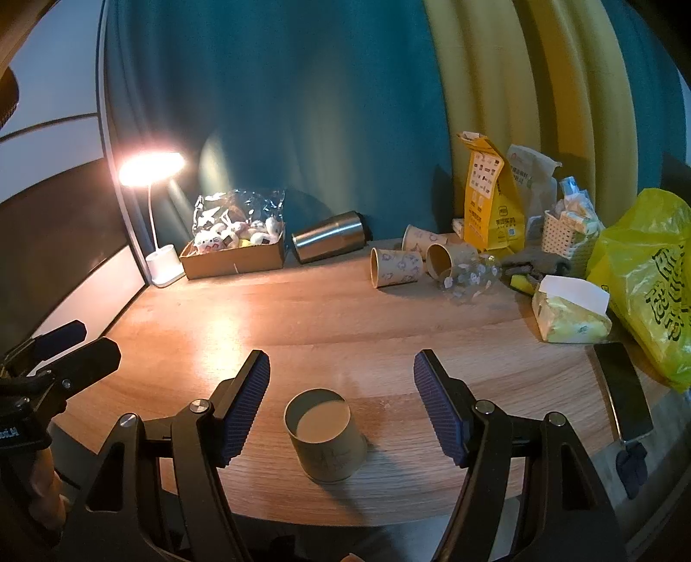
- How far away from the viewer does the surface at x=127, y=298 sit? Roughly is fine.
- It's 51 centimeters away.
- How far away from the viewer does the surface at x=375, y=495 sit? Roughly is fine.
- It's 19 centimeters away.
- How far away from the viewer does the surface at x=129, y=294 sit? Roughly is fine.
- It's 52 centimeters away.
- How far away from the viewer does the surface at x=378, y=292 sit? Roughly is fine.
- It's 47 centimeters away.
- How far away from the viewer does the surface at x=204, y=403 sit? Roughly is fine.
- It's 7 centimeters away.
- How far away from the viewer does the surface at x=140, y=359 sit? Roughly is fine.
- It's 35 centimeters away.
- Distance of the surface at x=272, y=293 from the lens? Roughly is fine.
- Estimated at 50 centimeters.
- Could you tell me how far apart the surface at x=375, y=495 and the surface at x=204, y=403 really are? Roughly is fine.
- 21 centimeters or so.
